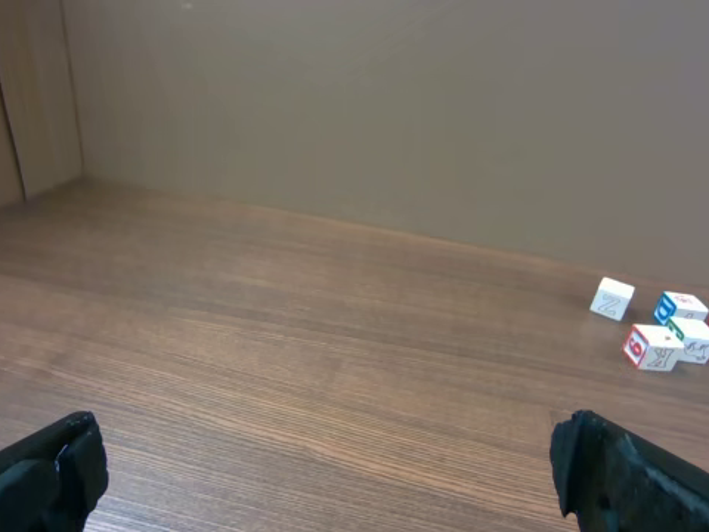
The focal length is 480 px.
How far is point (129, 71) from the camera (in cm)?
64.6
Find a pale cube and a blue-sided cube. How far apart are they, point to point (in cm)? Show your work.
Pale cube: pixel (616, 293), depth ≈ 48.0 cm
Blue-sided cube: pixel (665, 311), depth ≈ 48.4 cm
Gap in the image plane ≈ 5.6 cm
Depth gap = 48.4 − 48.0 = 0.4 cm
Distance = √(gap in the image plane² + depth gap²) = √(5.6² + 0.4²) = 5.6 cm
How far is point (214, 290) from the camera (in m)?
0.470
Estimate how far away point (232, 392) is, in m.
0.350
